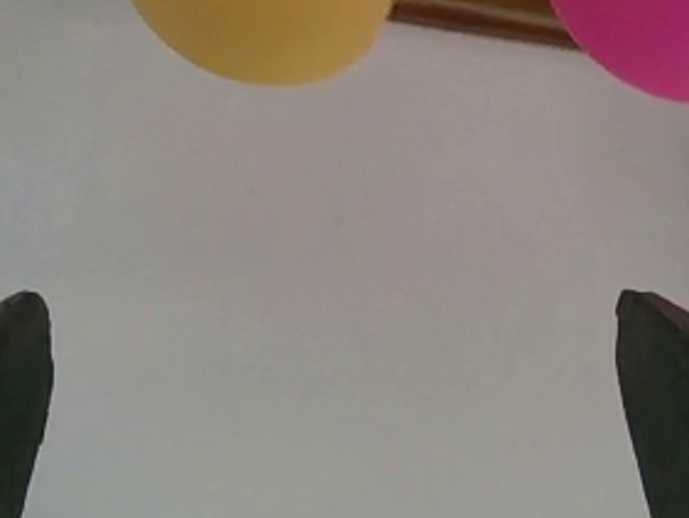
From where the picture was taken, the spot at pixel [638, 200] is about 0.392 meters away.
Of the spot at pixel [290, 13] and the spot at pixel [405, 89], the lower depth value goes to the spot at pixel [290, 13].
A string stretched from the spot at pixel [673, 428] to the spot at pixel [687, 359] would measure 0.012 meters.
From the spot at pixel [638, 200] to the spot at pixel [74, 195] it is 0.224 meters.
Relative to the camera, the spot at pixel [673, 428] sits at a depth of 0.127 meters.
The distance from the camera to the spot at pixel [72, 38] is 0.356 meters.
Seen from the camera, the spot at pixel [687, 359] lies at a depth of 0.121 meters.
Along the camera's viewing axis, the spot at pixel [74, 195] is 0.343 meters out.
